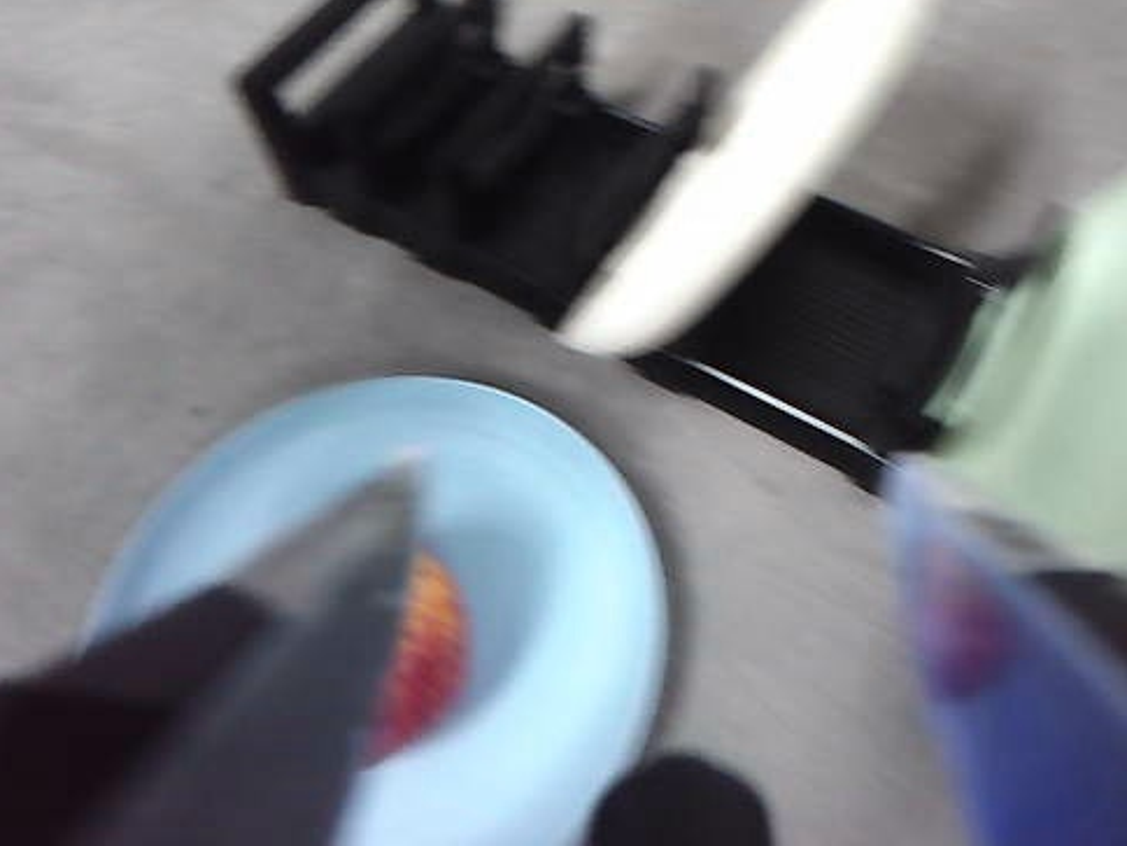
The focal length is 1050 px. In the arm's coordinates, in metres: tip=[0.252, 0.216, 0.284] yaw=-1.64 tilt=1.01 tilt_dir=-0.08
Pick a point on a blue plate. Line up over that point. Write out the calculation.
Blue plate: pixel (541, 523)
Spot straight below the gripper: below the image
Gap right in the image: about -0.042 m
Gap up in the image: about 0.109 m
Image right, in the arm's axes = (cos(yaw), sin(yaw)) = (cos(-1.64), sin(-1.64)) = (-0.069, -0.998)
Image up, in the arm's axes = (-sin(yaw), cos(yaw)) = (0.998, -0.069)
Move = gap right * image right + gap up * image up = -0.042 * (-0.069, -0.998) + 0.109 * (0.998, -0.069) = (0.112, 0.034) m
New position = tip + move = (0.252, 0.216) + (0.112, 0.034) = (0.364, 0.250) m
Distance to move = sqrt(0.112^2 + 0.034^2) = 0.117 m
Lined up already (within 0.02 m)? 0.117 >= 0.02, so no
